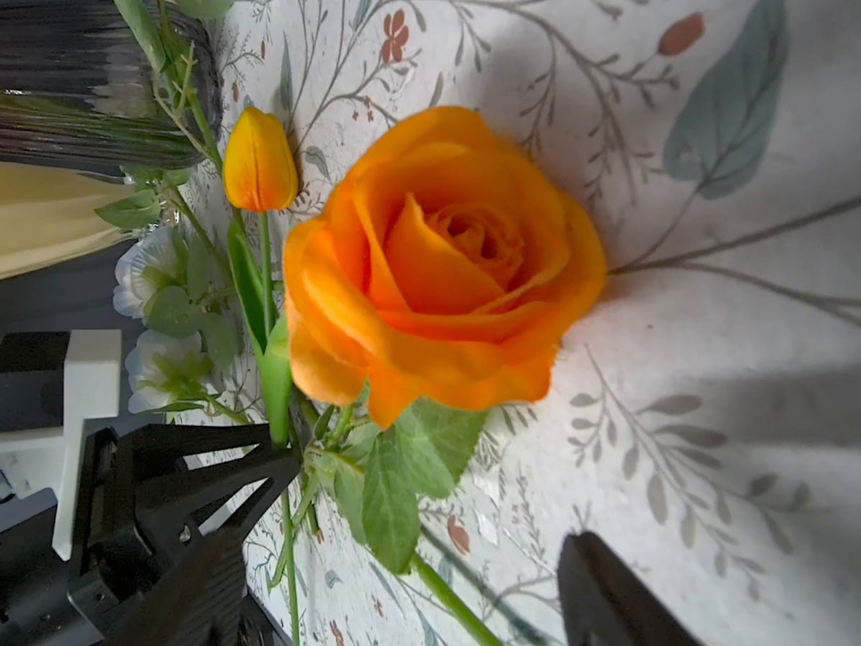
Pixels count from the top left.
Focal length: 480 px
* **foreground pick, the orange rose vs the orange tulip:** the orange rose
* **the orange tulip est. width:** 3 centimetres
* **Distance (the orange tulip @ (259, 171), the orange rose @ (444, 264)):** 15 centimetres
